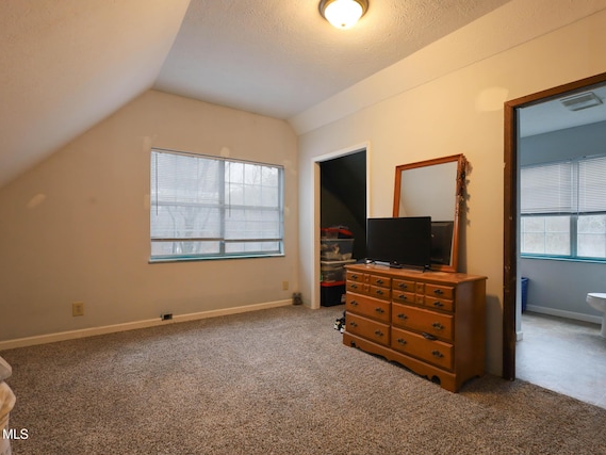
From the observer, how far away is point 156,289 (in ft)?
11.9

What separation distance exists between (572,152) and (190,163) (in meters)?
4.93

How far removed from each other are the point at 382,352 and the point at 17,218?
350 cm

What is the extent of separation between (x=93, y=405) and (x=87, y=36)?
214 centimetres

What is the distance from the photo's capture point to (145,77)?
9.90ft

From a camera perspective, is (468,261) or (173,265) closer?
(468,261)

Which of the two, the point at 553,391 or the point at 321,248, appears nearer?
the point at 553,391

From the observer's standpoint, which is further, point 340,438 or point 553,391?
point 553,391

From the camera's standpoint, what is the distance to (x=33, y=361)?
104 inches

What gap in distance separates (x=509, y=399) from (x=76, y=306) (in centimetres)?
380

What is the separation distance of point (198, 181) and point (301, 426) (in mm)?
3020

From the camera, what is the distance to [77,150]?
3235 millimetres

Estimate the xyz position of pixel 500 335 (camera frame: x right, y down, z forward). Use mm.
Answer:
(1490, 812, 2338)

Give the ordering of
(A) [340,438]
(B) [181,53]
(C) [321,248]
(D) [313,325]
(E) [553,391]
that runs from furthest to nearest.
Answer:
(C) [321,248] → (D) [313,325] → (B) [181,53] → (E) [553,391] → (A) [340,438]

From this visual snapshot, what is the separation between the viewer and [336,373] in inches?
94.5

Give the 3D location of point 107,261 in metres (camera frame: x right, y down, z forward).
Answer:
(-2.04, 0.36, 3.37)

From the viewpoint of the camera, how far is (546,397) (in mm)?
2020

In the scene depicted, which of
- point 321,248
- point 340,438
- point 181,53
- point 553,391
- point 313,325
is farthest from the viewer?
point 321,248

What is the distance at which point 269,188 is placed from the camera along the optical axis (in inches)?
176

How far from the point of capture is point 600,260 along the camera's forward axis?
3846 mm

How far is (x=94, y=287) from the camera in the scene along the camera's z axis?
10.8ft

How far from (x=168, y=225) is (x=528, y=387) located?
370 centimetres

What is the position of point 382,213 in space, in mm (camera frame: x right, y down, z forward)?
(844, -146, 3298)
